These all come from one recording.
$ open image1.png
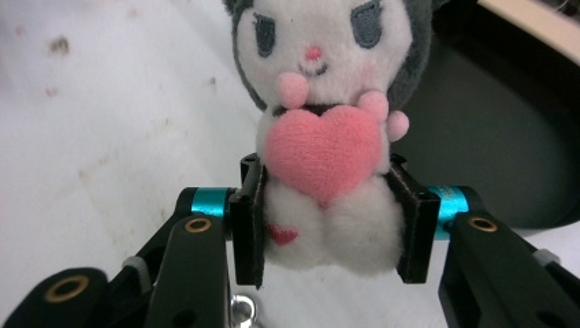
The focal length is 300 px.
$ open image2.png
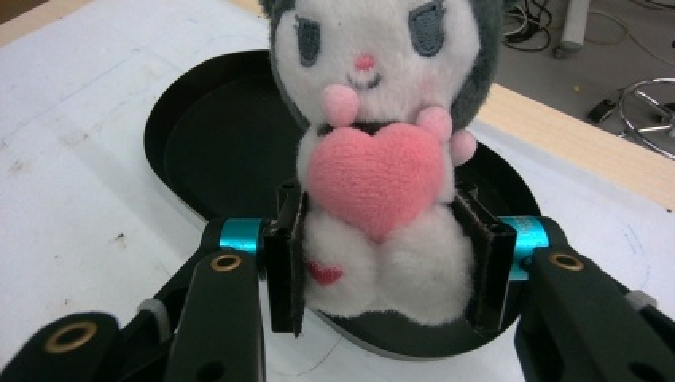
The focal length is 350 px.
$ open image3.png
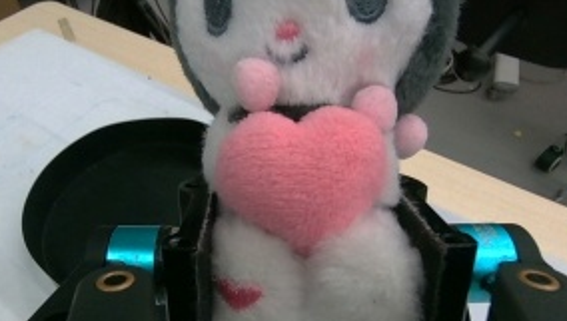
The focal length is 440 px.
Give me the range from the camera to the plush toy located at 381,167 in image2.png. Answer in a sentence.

The camera is separated from the plush toy located at 381,167 in image2.png by 7.4 cm.

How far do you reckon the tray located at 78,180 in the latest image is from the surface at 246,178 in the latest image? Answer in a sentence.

As the crow flies, the tray located at 78,180 in the latest image to the surface at 246,178 in the latest image is 29.4 cm.

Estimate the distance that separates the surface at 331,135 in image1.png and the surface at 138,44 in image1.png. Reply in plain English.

Straight-line distance, the surface at 331,135 in image1.png to the surface at 138,44 in image1.png: 26.3 cm.

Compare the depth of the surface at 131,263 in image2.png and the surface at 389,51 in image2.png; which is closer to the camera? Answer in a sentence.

Of the surface at 131,263 in image2.png and the surface at 389,51 in image2.png, the one in front from the camera's view is the surface at 389,51 in image2.png.

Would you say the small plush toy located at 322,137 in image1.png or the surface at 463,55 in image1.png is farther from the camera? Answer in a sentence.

Between the small plush toy located at 322,137 in image1.png and the surface at 463,55 in image1.png, the one lying at greater depth is the surface at 463,55 in image1.png.

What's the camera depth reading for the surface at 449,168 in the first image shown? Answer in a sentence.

The surface at 449,168 in the first image shown has a depth from the camera of 20.2 cm.

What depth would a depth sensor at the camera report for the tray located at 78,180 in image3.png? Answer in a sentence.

Seen from the camera, the tray located at 78,180 in image3.png lies at a depth of 32.5 cm.

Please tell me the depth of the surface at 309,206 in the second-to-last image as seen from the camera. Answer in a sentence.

Relative to the camera, the surface at 309,206 in the second-to-last image sits at a depth of 8.5 cm.

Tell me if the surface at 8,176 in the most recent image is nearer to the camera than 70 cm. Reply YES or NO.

YES

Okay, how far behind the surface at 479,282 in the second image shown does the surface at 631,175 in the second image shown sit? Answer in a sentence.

Compared with the surface at 479,282 in the second image shown, the surface at 631,175 in the second image shown is farther from the lens by 19.5 cm.

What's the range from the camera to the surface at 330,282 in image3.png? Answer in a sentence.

The range from the camera to the surface at 330,282 in image3.png is 7.5 cm.

